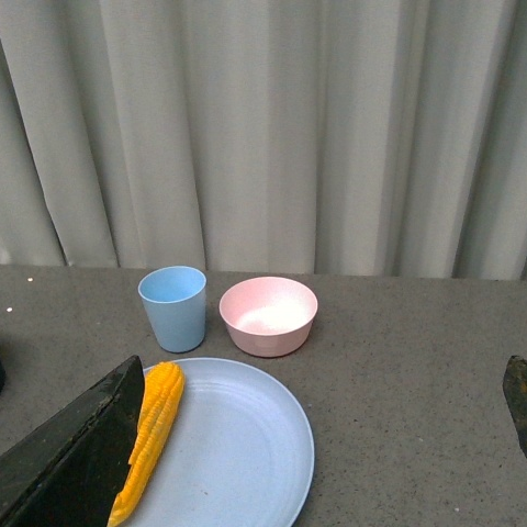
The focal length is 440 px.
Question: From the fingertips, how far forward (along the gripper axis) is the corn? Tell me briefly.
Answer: 9.6 in ahead.

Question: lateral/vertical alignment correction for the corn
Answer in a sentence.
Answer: The offset is 4.8 in to the left and 9.5 in down.

